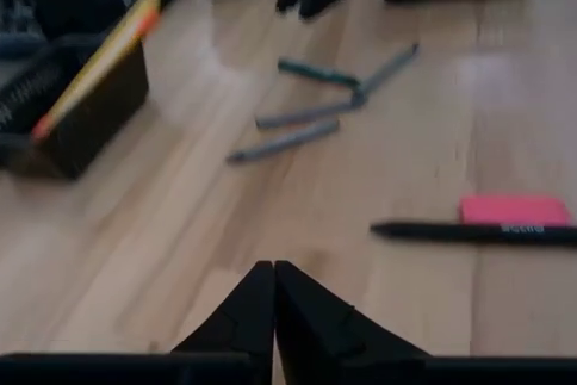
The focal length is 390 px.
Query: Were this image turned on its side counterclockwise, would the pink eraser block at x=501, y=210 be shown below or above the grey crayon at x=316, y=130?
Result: above
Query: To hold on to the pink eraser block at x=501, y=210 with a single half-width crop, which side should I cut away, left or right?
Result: left
